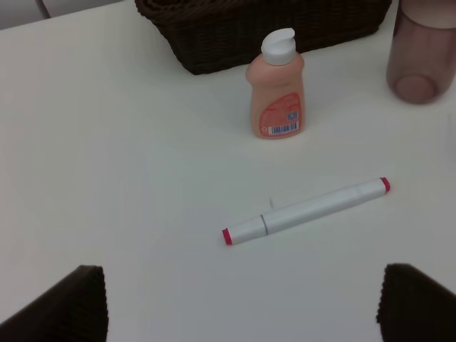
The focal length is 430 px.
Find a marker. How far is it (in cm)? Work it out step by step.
Position in the image: (306, 211)
Opposite edges: (223, 237), (388, 182)
Size in pixels = √((388 - 223)² + (237 - 182)²) = 174 px
Physical size ≈ 15.6 cm
Distance = focal length · physical size / size in pixels = 430 · 15.6 / 174 = 38.6 cm
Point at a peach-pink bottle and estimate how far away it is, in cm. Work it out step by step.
Position in the image: (276, 86)
Opposite edges: (250, 83), (303, 83)
Size in pixels = 303 - 250 = 53 px
Physical size ≈ 5.0 cm
Distance = focal length · physical size / size in pixels = 430 · 5.0 / 53 = 40.6 cm
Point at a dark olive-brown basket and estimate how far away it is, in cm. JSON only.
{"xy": [235, 35], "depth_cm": 46.9}
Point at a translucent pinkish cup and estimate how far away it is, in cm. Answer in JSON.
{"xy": [421, 56], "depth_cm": 40.3}
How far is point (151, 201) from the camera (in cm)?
41.6
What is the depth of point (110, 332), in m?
0.347
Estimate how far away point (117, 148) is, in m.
0.457
